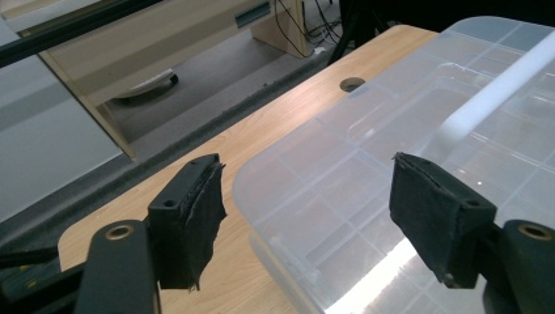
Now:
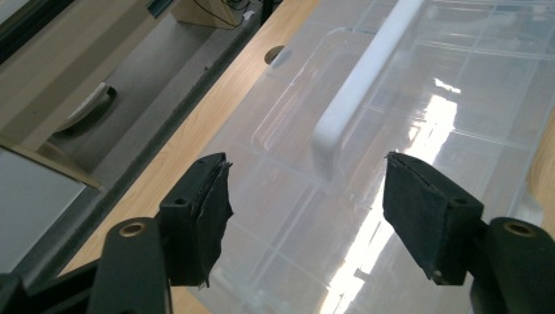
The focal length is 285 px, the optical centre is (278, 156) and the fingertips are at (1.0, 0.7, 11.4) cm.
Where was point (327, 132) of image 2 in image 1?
[457, 127]
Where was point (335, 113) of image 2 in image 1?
[468, 113]
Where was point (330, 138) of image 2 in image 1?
[459, 132]
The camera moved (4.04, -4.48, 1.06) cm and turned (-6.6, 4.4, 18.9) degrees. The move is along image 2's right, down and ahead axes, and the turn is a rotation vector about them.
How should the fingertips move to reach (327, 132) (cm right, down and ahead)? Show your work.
Same point in image 1: (457, 127)
Lens distortion: small
With the camera's turn undone = (457, 127) rotated by (6.6, -4.4, -18.9) degrees = (409, 43)
Shift in y = 43 - 132 = -89 px
Pixels from centre = 43 - 156 = -113 px
Depth = (focal length · move down - pixels from centre · move ahead) / shift = (285 · (-4.48) - (-113) · 1.06) / (-89) = (-1276.8 - (-119.78)) / (-89) = -1157.02 / (-89) = 13.0 cm
Right of the camera = (x - centre x) · depth / focal length = (327 - 278) · 13.0 / 285 = 2.2 cm
Down from the camera = (y - centre y) · depth / focal length = (132 - 156) · 13.0 / 285 = -1.1 cm
Offset = (right, down, depth) - fingertips = (2.2, -1.1, 13.0) - (1.0, 0.7, 11.4) = (1.2, -1.8, 1.6) cm
Between the fingers? no
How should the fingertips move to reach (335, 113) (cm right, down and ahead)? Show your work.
Same point in image 1: (468, 113)
Lens distortion: small
With the camera's turn undone = (468, 113) rotated by (6.6, -4.4, -18.9) degrees = (415, 26)
Shift in y = 26 - 113 = -87 px
Pixels from centre = 26 - 156 = -130 px
Depth = (focal length · move down - pixels from centre · move ahead) / shift = (285 · (-4.48) - (-130) · 1.06) / (-87) = (-1276.8 - (-137.8)) / (-87) = -1139 / (-87) = 13.1 cm
Right of the camera = (x - centre x) · depth / focal length = (335 - 278) · 13.1 / 285 = 2.6 cm
Down from the camera = (y - centre y) · depth / focal length = (113 - 156) · 13.1 / 285 = -2.0 cm
Offset = (right, down, depth) - fingertips = (2.6, -2.0, 13.1) - (1.0, 0.7, 11.4) = (1.6, -2.7, 1.7) cm
Between the fingers? no
